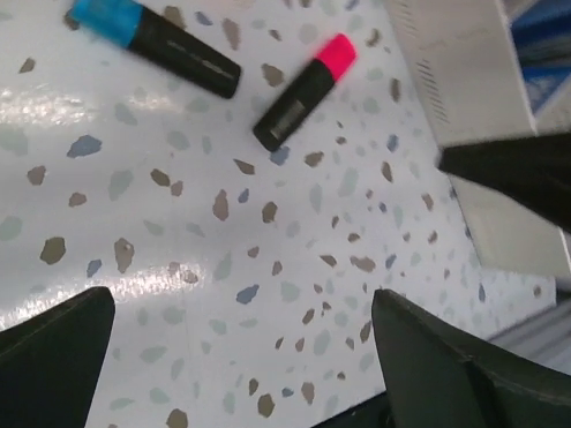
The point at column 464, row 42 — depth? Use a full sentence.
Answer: The distance from the camera to the point at column 464, row 42 is 14.1 inches.
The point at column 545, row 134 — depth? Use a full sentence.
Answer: The distance from the camera to the point at column 545, row 134 is 5.9 inches.
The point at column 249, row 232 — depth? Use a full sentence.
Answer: The distance from the camera to the point at column 249, row 232 is 12.5 inches.
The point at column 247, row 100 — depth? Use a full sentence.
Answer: The distance from the camera to the point at column 247, row 100 is 12.3 inches.
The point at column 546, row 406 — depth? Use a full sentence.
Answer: The distance from the camera to the point at column 546, row 406 is 2.5 inches.
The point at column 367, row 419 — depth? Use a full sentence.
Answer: The distance from the camera to the point at column 367, row 419 is 15.5 inches.
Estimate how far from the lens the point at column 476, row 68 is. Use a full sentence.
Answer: The camera depth at the point at column 476, row 68 is 14.3 inches.
